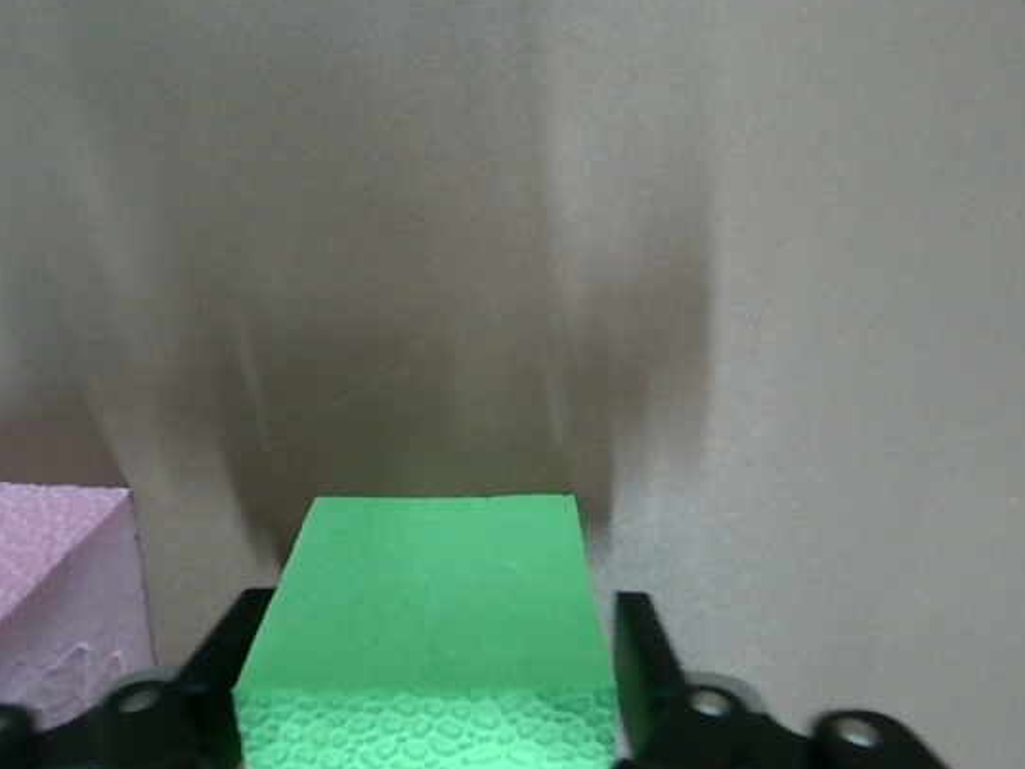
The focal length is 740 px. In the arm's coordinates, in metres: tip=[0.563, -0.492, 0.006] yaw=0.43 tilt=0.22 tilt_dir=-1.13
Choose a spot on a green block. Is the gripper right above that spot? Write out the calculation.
Green block: pixel (429, 676)
Where the gripper would land: (448, 609)
Offset right in the picture ~ 0.001 m
Offset up in the picture ~ 0.029 m (measured in the arm's xy plane; from this camera angle, the point appears below the landing spot)
Picture right, in the arm's axes = (cos(yaw), sin(yaw)) = (cos(0.43), sin(0.43)) = (0.909, 0.417)
Picture up, in the arm's axes = (-sin(yaw), cos(yaw)) = (-0.417, 0.909)
Move = offset right * picture right + offset up * picture up = 0.001 * (0.909, 0.417) + 0.029 * (-0.417, 0.909) = (-0.011, 0.027) m
Goal = tip + move = (0.563, -0.492) + (-0.011, 0.027) = (0.552, -0.465) m
Length of the move = sqrt((-0.011)**2 + 0.027**2) = 0.029 m
Lined up (within 0.02 m)? 0.029 >= 0.02, so no
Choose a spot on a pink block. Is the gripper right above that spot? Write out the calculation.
Pink block: pixel (8, 584)
Where the gripper would land: (448, 609)
Offset right in the picture ~ -0.076 m
Offset up in the picture ~ 0.033 m
Picture right, in the arm's axes = (cos(yaw), sin(yaw)) = (cos(0.43), sin(0.43)) = (0.909, 0.417)
Picture up, in the arm's axes = (-sin(yaw), cos(yaw)) = (-0.417, 0.909)
Move = offset right * picture right + offset up * picture up = -0.076 * (0.909, 0.417) + 0.033 * (-0.417, 0.909) = (-0.083, -0.002) m
Goal = tip + move = (0.563, -0.492) + (-0.083, -0.002) = (0.480, -0.494) m
Length of the move = sqrt((-0.083)**2 + (-0.002)**2) = 0.083 m
Lined up (within 0.02 m)? 0.083 >= 0.02, so no
